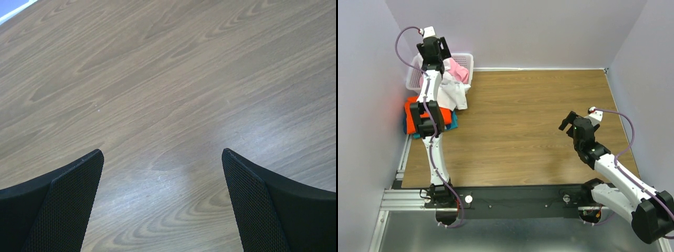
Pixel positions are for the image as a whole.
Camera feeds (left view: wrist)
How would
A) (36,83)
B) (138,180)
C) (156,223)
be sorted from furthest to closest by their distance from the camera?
(36,83)
(138,180)
(156,223)

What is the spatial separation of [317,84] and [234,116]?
103 mm

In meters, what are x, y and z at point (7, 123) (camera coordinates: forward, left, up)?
(0.379, 0.301, 0.007)

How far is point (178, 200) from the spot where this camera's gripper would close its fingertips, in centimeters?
12.9

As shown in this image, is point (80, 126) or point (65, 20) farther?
point (65, 20)

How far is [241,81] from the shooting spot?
270 mm

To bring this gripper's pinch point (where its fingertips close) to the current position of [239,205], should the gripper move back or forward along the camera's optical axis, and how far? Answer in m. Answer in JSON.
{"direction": "back", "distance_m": 0.035}

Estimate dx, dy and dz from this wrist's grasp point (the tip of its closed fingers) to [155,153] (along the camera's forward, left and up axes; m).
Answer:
(0.130, 0.012, -0.016)

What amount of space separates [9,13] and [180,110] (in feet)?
1.61

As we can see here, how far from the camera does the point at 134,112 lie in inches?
12.02

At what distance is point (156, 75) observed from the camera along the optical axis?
1.018ft

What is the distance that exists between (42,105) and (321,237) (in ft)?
1.37

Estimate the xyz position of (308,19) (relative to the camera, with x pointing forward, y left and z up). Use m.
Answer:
(0.265, -0.180, 0.140)

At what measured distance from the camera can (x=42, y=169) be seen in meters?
0.33

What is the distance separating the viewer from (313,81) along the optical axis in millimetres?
245

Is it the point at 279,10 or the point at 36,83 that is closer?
the point at 279,10

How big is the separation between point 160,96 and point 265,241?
9.47 inches

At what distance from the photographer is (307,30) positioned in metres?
0.26

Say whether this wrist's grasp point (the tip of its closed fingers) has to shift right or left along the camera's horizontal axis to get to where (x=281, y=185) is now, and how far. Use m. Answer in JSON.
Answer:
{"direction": "right", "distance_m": 0.050}

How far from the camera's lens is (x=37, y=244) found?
0.08 meters

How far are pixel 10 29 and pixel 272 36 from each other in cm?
53.1

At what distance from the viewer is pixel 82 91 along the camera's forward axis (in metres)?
0.34

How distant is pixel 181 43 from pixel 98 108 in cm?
16.3

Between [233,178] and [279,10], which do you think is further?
[279,10]

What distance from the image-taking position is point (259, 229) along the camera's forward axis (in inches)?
3.52

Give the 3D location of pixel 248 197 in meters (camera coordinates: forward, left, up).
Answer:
(0.100, -0.039, -0.034)

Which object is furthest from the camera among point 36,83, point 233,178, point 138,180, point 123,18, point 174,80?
point 36,83
